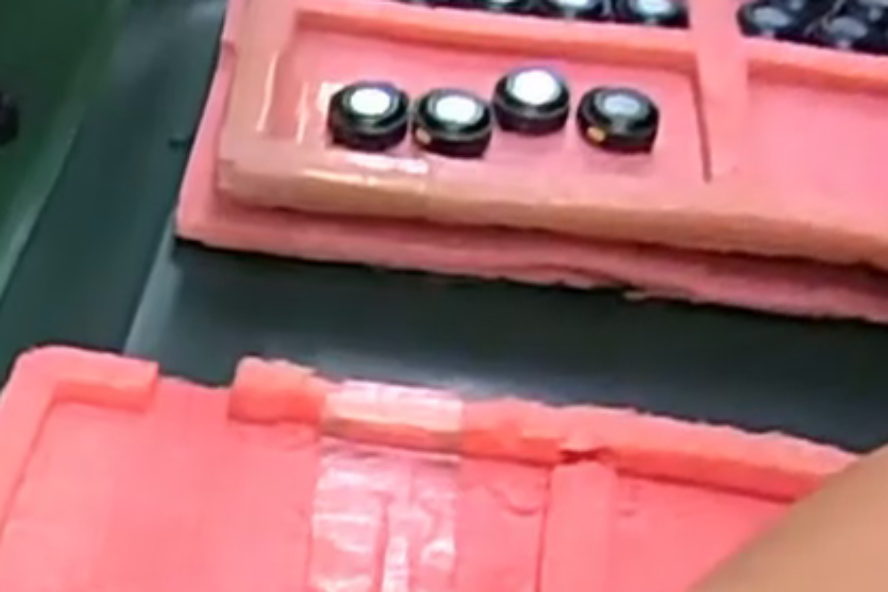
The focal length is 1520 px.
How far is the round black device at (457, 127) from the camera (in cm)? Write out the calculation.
Endpoints: (412, 122), (493, 122)
True size: about 2.9 cm
Size in pixels = 493 - 412 = 81 px
Distance = focal length * true size / size in pixels = 1520 * 2.9 / 81 = 54.4 cm
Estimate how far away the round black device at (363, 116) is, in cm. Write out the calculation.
Endpoints: (327, 116), (409, 116)
True size: about 3.0 cm
Size in pixels = 409 - 327 = 82 px
Distance = focal length * true size / size in pixels = 1520 * 3.0 / 82 = 55.6 cm
